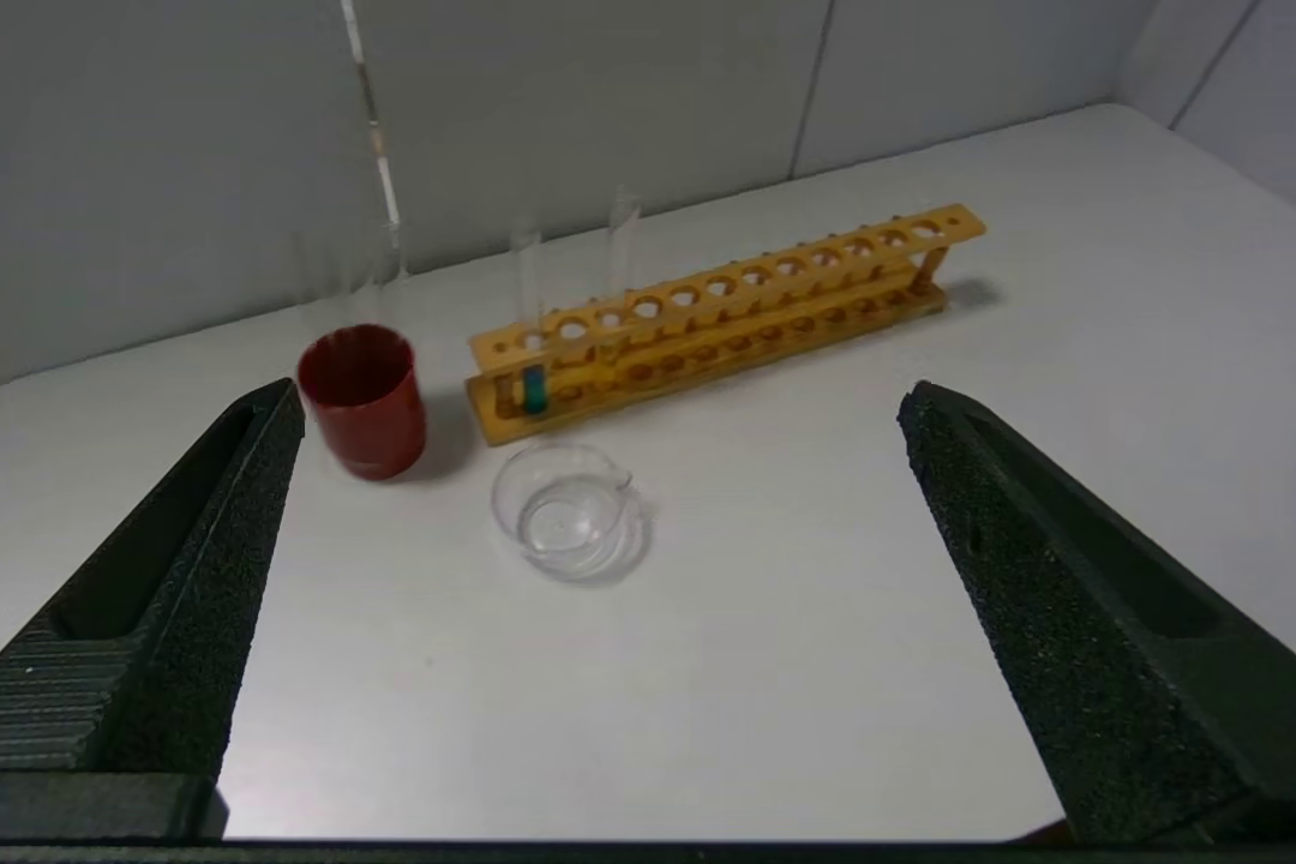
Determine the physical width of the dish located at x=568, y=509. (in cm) 10 cm
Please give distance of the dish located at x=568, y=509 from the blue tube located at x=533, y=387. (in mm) 96 mm
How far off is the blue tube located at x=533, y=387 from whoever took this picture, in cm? 58 cm
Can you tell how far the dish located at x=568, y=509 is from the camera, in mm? 544 mm
